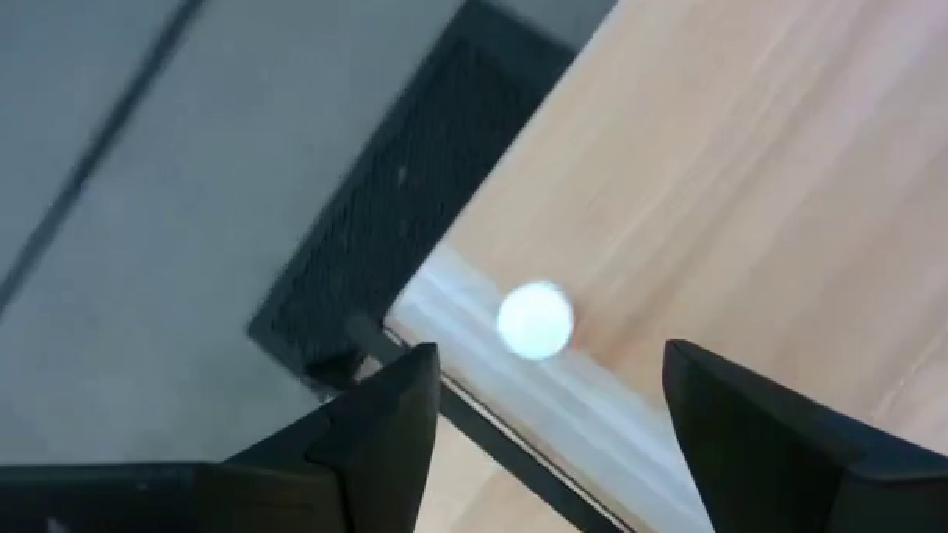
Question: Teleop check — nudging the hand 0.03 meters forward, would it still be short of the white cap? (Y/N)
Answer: Y

